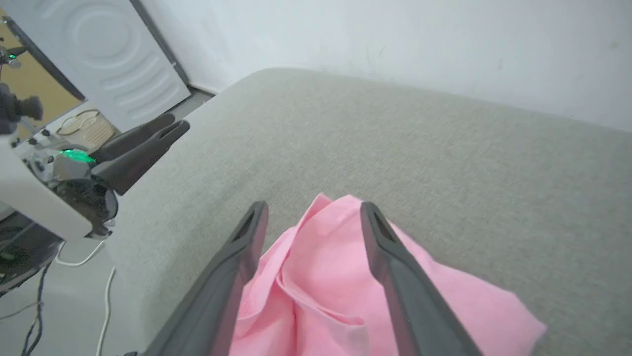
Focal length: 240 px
[request] What's the distance from my viewpoint to the garment at (316, 277) in centimetres?
[reply] Roughly 20.1 cm from the viewpoint.
[request] Depth to point (477, 240), please. Give it in centimetres.
[reply] The camera is 19.3 cm from point (477, 240).
[request] Which is nearer to the camera, would you say: point (534, 19) or point (362, 298)?
[reply] The nearer one is point (362, 298).
[request] Depth reading at point (505, 273) in centimetres?
[reply] Looks like 17.3 cm.
[request] I'd like the distance from the camera to point (49, 231). Give it in centimetres.
[reply] 17.2 cm from the camera.
[request] Find the distance between the garment at (316, 277) and point (144, 325). Give it in centimetres.
[reply] Roughly 17.4 cm in a straight line.
[request] Point (318, 266) from point (362, 298), distance in centimetres?
[reply] Roughly 4.3 cm in a straight line.
